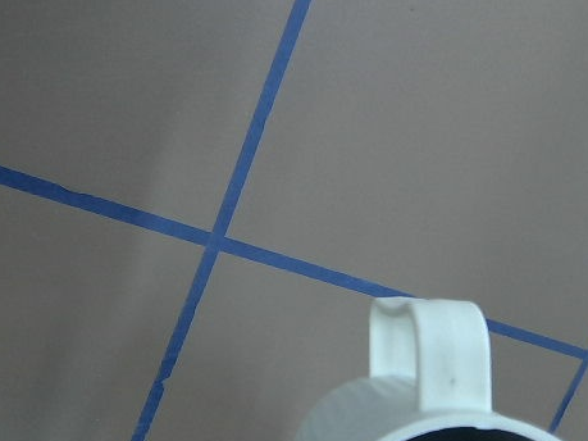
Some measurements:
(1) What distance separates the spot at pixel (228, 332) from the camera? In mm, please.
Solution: approx. 406 millimetres
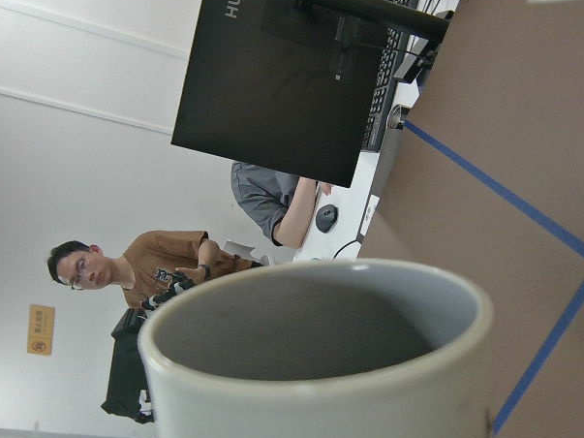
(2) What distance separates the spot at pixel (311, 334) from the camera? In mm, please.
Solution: approx. 150 millimetres
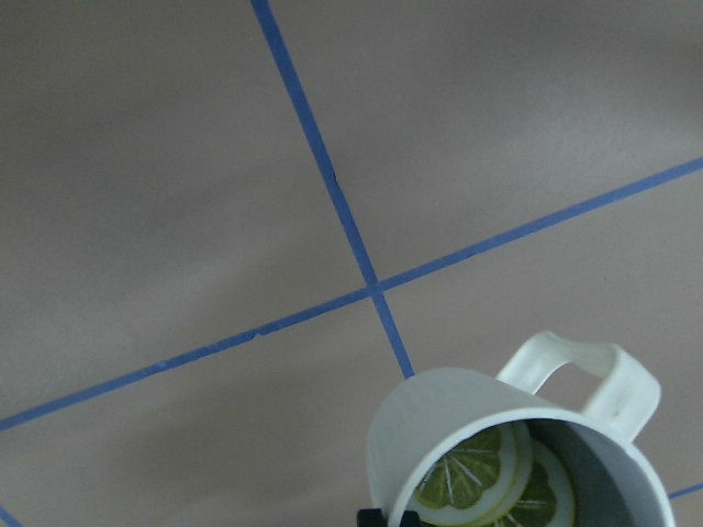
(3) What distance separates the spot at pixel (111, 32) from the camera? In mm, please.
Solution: approx. 310 millimetres
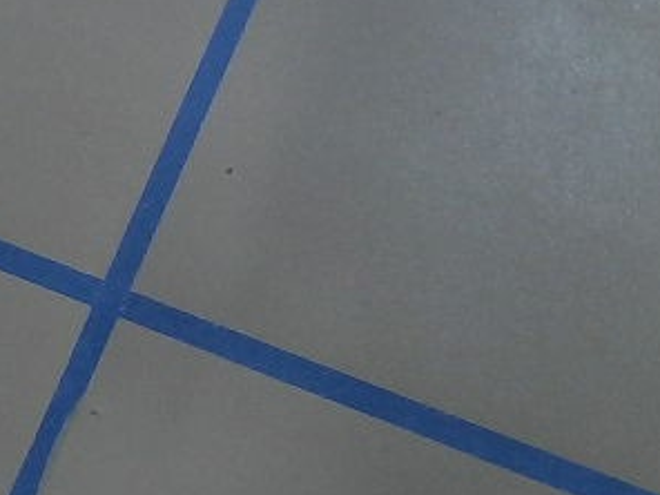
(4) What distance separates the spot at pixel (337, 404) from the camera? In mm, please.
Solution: approx. 340 millimetres
